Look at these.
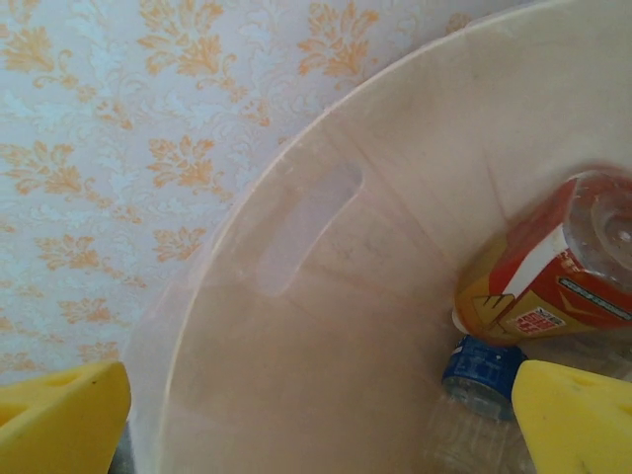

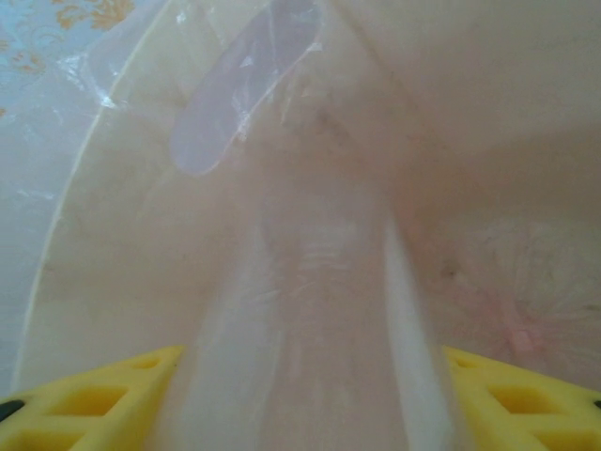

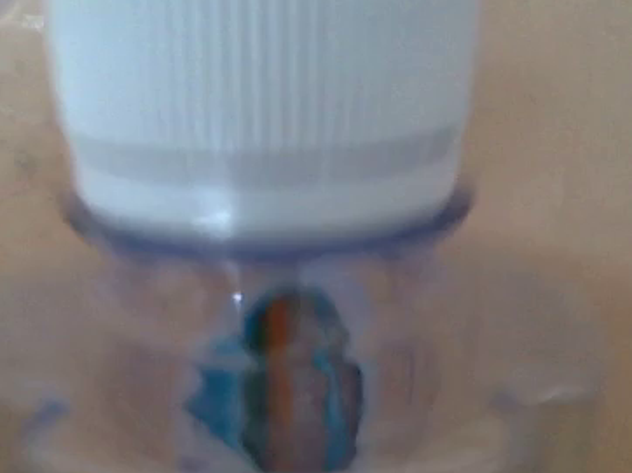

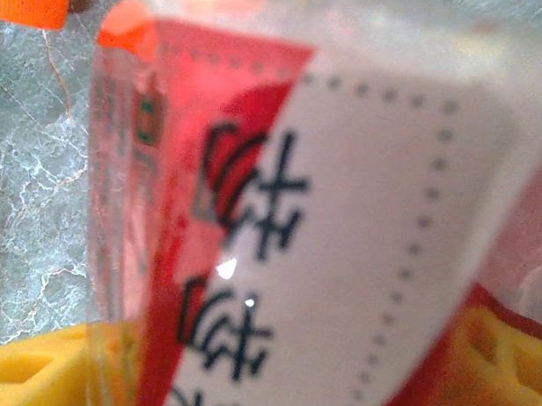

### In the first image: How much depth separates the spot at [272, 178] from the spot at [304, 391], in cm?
3.2

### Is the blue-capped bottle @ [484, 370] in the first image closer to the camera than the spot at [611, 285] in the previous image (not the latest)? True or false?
False

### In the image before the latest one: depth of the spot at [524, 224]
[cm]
19.0

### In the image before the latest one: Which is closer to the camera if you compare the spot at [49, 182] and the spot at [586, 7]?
spot at [586, 7]

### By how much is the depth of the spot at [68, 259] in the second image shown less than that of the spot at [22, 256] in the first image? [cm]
20.5

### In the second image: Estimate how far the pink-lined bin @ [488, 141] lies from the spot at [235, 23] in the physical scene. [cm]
16.9

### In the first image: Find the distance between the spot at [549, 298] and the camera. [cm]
19.9

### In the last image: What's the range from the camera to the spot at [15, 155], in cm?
11.5

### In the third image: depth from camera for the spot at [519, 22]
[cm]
14.9

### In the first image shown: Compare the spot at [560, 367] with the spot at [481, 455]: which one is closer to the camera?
spot at [560, 367]

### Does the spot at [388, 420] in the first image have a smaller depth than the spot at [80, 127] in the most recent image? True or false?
False

